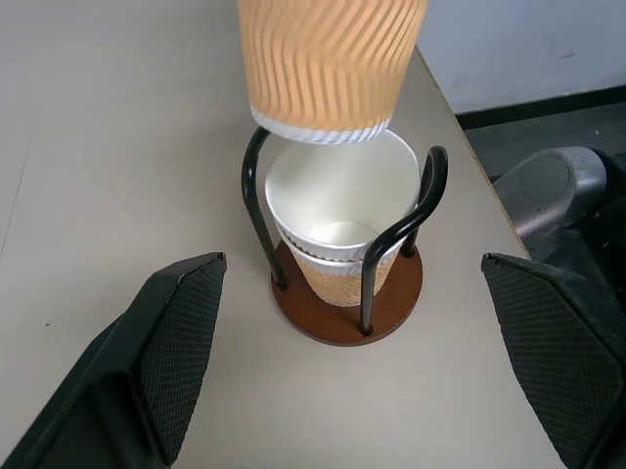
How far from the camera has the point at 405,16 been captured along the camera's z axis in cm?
11.6

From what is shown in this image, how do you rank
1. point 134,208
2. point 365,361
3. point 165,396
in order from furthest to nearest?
point 134,208
point 365,361
point 165,396

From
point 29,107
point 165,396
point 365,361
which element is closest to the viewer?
point 165,396

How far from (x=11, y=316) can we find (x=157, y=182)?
150mm

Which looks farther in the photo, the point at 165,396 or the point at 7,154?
the point at 7,154

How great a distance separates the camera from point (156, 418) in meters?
0.065

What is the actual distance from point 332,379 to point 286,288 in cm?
6.6

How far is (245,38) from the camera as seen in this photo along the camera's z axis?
0.425 ft

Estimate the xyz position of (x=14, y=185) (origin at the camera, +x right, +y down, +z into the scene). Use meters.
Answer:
(-0.277, -0.048, 0.349)

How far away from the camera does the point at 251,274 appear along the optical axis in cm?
28.1

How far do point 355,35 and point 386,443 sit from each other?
0.701 feet

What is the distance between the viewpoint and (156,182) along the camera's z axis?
333 millimetres

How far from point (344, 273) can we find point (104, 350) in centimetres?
13.4

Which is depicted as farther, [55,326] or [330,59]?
[55,326]

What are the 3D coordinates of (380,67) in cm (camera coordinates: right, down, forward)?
(2.2, -5.5, 12.4)

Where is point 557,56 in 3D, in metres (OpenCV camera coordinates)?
(0.674, -0.503, 1.051)

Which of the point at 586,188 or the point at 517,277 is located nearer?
the point at 517,277

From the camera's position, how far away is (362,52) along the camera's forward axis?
11.8 cm

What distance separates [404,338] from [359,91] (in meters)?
0.173

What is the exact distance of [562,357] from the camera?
7.0 centimetres

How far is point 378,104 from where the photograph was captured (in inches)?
5.30

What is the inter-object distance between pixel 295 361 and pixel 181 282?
18.8cm

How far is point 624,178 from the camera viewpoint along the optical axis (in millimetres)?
378
